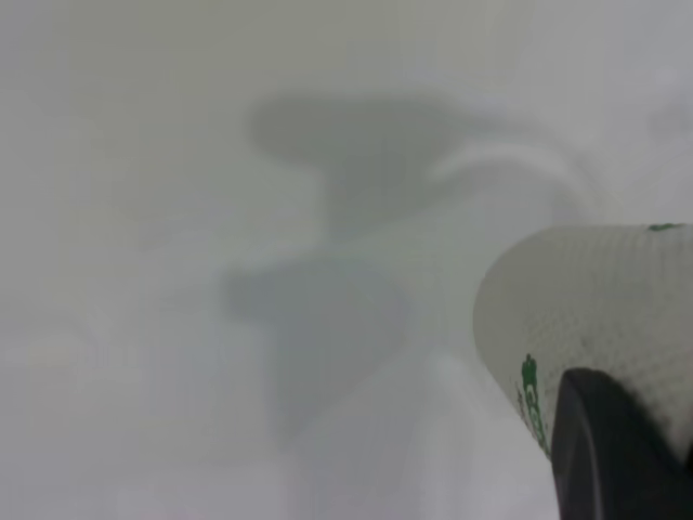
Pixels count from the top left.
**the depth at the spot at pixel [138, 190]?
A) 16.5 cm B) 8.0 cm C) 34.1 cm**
C)

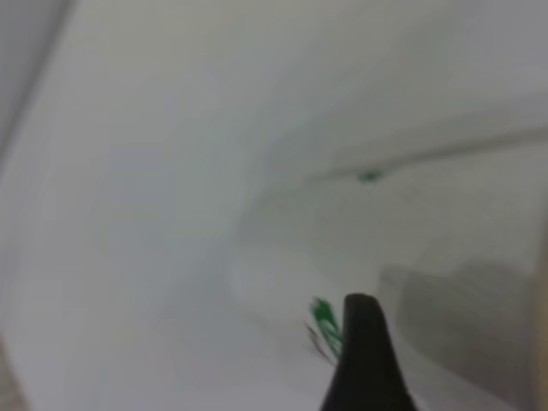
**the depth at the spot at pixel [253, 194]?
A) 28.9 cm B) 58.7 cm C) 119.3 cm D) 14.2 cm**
A)

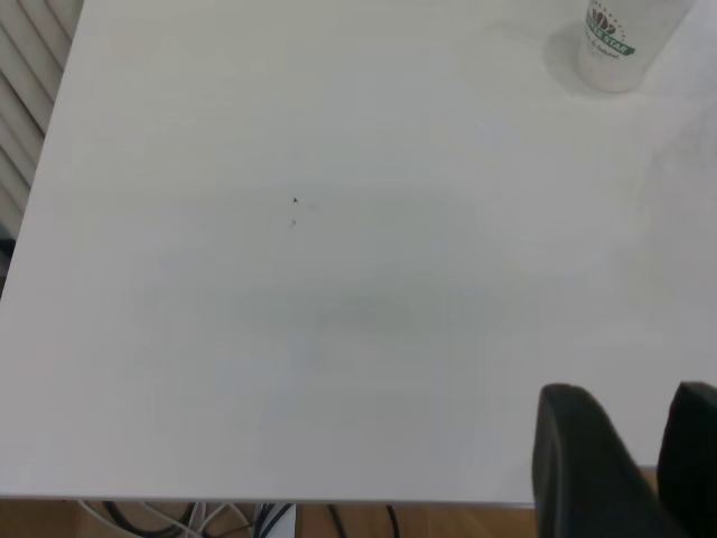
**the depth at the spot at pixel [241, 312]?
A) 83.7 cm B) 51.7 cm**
B)

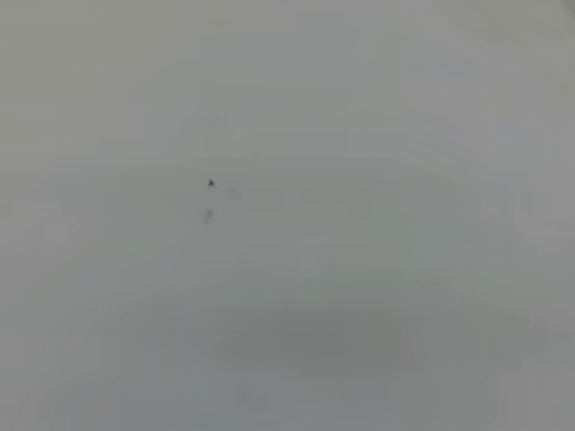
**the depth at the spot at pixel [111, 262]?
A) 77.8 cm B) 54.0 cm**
B)

